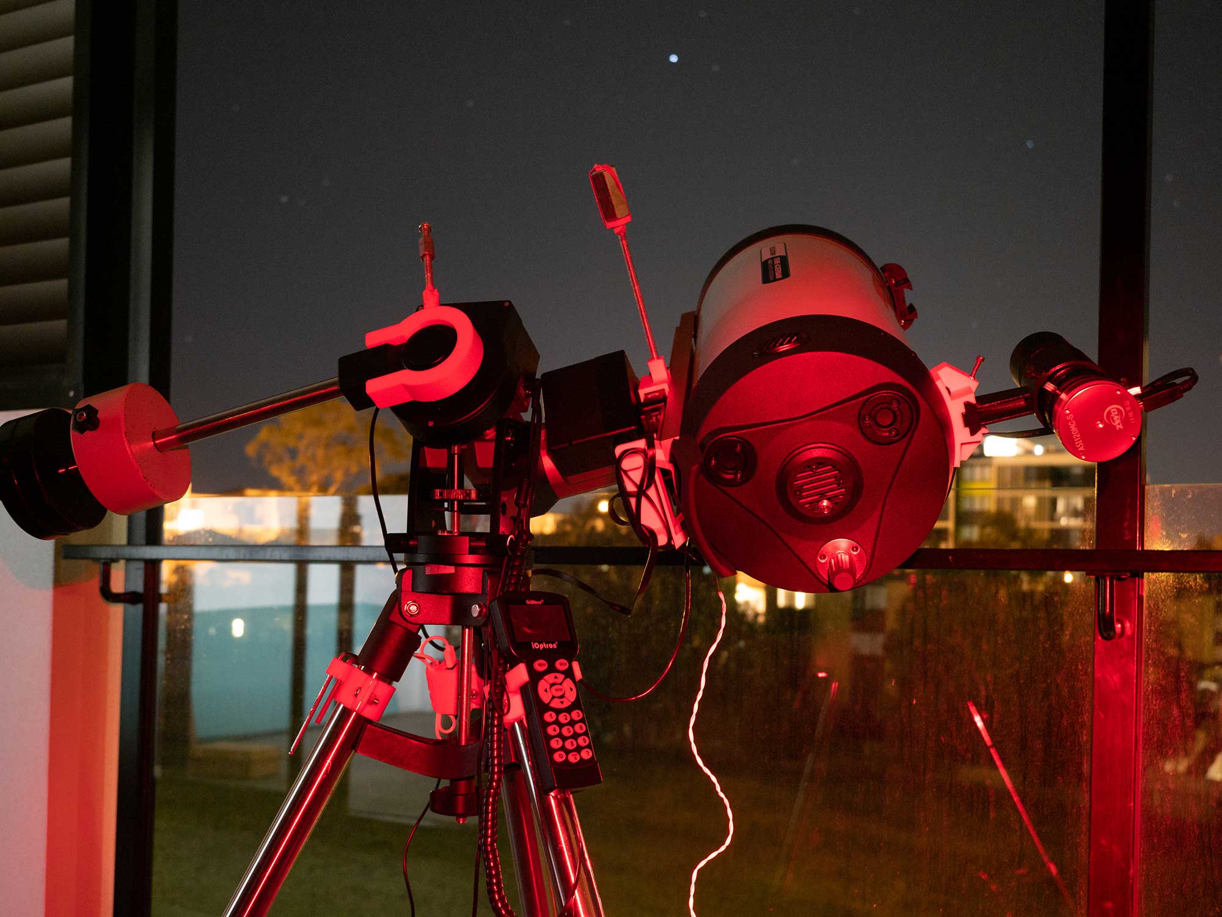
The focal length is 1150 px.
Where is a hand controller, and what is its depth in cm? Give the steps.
Position in the image: (547, 684)
Edges: (523, 592), (574, 787)
Apparent span = √((574 - 523)² + (787 - 592)²) = 202 px
Real span ≈ 16.5 cm
Distance = focal length × real span / apparent span = 1150 × 16.5 / 202 = 93.9 cm
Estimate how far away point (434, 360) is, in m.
0.968
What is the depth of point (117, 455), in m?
1.167
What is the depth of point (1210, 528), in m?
1.393
